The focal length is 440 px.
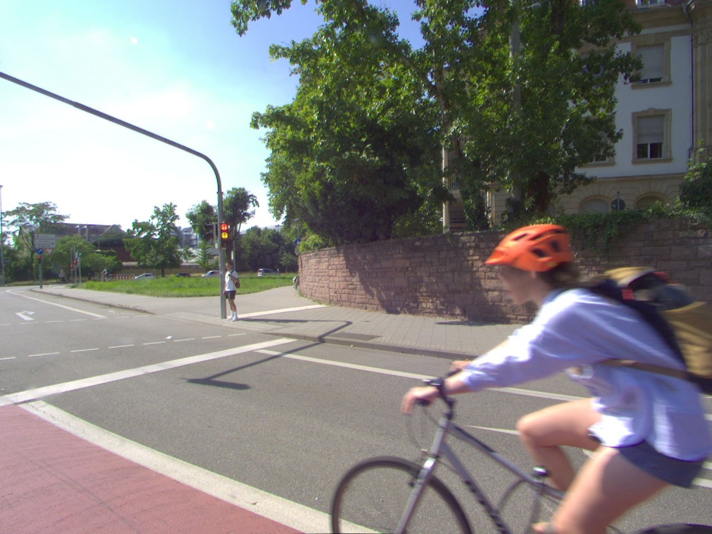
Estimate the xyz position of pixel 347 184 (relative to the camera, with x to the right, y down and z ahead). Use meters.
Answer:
(-0.30, -2.71, 15.04)

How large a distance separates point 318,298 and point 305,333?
9355 mm

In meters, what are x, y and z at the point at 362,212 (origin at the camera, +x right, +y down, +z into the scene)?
(0.20, -1.90, 16.00)

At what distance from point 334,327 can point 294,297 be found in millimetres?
10887

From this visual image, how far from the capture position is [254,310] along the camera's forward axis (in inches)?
662

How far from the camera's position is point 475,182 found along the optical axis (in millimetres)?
11575

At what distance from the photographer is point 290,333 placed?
10825 millimetres

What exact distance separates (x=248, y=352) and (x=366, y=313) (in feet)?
21.3

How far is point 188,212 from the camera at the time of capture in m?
53.3

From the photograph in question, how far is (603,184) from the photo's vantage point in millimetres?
26842

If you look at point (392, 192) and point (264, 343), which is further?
point (392, 192)

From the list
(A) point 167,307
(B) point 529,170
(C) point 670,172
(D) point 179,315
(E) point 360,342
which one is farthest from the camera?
(C) point 670,172

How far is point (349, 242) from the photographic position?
1673 centimetres

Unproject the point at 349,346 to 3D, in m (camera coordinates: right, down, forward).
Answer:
(-0.14, 1.67, 9.49)

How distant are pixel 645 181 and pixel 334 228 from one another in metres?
21.3

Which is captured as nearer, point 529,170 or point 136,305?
point 529,170

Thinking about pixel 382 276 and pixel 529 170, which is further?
pixel 382 276

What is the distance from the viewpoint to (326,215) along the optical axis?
15.2 meters

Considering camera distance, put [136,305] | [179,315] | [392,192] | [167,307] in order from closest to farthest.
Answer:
[392,192], [179,315], [167,307], [136,305]

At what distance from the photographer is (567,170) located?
14477 mm

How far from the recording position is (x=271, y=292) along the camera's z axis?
89.5ft

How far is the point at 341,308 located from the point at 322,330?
5380mm

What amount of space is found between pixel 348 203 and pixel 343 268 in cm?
284
